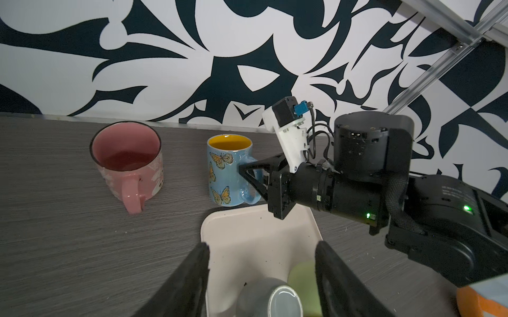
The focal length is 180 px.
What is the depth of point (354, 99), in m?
0.648
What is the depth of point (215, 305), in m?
0.287
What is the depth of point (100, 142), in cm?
25.8
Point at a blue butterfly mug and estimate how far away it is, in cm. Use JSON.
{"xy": [222, 170], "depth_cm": 29.6}
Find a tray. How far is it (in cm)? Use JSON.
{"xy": [246, 233], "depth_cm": 37.0}
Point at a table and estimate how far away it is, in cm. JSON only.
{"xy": [68, 233], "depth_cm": 27.1}
